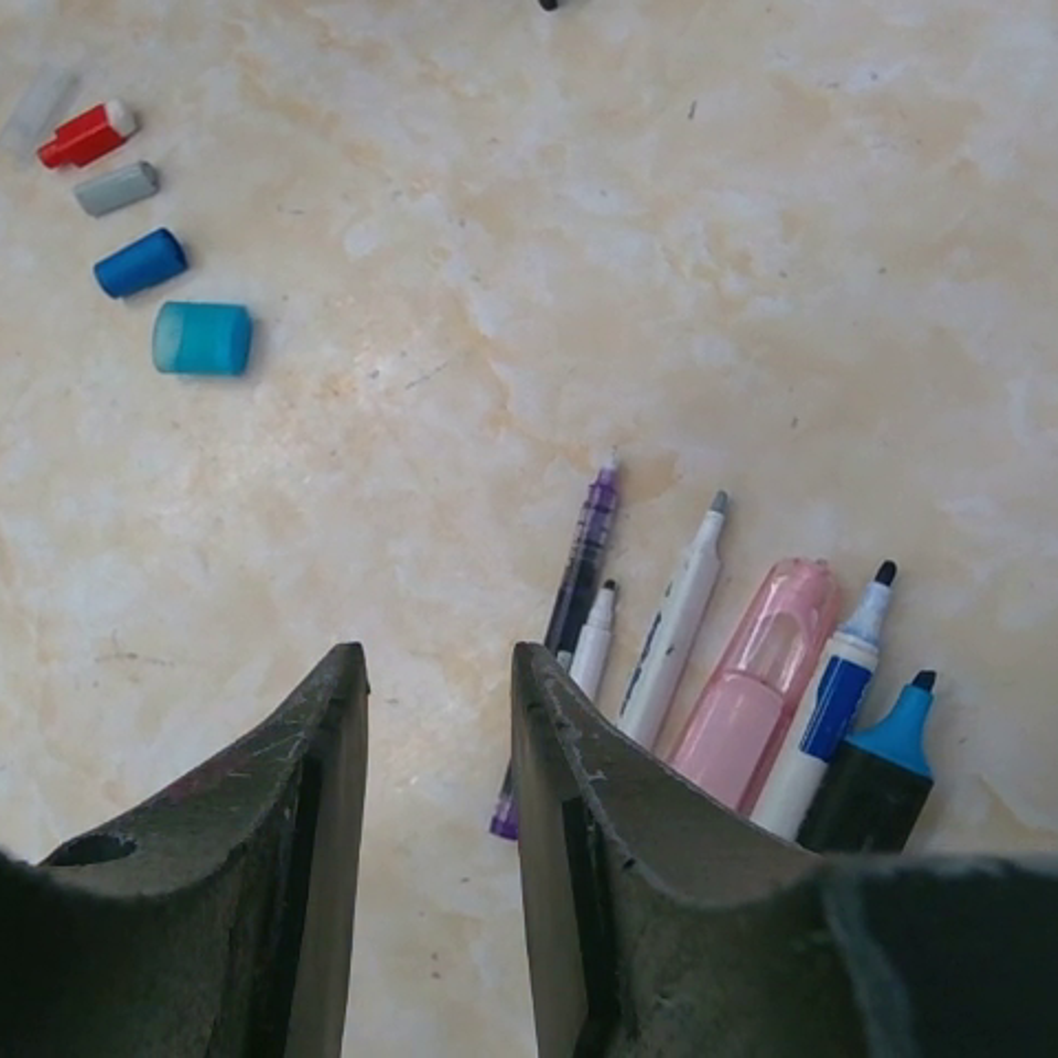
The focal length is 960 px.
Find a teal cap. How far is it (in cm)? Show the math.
Pixel: (201, 331)
Endpoints: (153, 336), (250, 341)
Apparent size = √((250 - 153)² + (341 - 336)²) = 97 px
True size ≈ 3.5 cm
Distance = focal length · true size / apparent size = 960 · 3.5 / 97 = 34.6 cm
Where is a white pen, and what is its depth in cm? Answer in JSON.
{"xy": [688, 594], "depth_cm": 27.9}
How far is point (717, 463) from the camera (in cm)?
29.3
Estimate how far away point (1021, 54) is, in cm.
29.0
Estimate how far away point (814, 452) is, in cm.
28.6
